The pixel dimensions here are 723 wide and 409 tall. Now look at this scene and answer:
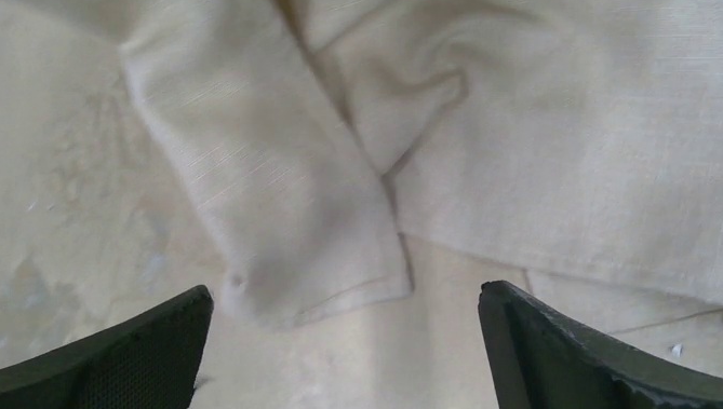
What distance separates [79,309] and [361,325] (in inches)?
6.30

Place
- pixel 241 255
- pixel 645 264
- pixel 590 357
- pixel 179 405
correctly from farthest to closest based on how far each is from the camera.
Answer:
pixel 241 255 → pixel 645 264 → pixel 179 405 → pixel 590 357

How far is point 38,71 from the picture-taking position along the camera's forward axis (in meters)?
0.269

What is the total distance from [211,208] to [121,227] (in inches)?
2.64

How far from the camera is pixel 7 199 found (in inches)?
10.67

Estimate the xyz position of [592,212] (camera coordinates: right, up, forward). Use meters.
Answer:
(0.105, -0.003, 0.207)

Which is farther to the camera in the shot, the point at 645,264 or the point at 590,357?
the point at 645,264

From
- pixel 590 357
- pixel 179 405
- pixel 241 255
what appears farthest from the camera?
pixel 241 255

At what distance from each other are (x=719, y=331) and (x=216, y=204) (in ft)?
0.772

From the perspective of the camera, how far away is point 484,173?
0.218 m

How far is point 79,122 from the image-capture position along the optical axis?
262 mm

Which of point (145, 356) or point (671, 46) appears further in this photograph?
point (671, 46)

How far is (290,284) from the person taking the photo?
0.766ft

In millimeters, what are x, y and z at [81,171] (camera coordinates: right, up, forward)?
(-155, 18, 261)

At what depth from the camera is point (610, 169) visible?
0.206 meters

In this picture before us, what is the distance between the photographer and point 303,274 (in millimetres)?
233

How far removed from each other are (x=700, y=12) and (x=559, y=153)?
0.283ft

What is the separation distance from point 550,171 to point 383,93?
0.287 feet

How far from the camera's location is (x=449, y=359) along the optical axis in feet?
0.718

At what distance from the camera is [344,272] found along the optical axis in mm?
230

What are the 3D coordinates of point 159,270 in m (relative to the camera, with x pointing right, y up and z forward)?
(-0.108, -0.035, 0.250)

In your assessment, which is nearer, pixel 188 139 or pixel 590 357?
pixel 590 357

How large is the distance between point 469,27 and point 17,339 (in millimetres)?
300
